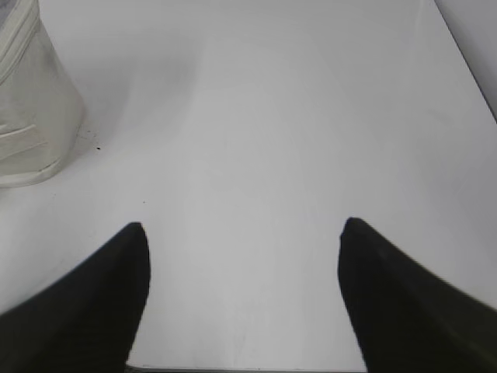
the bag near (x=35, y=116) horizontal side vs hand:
left
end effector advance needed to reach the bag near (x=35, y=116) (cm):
23.2
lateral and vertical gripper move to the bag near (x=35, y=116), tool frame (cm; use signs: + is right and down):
[-18.0, 2.2]
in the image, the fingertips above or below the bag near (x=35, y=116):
below
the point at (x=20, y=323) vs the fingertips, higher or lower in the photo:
lower
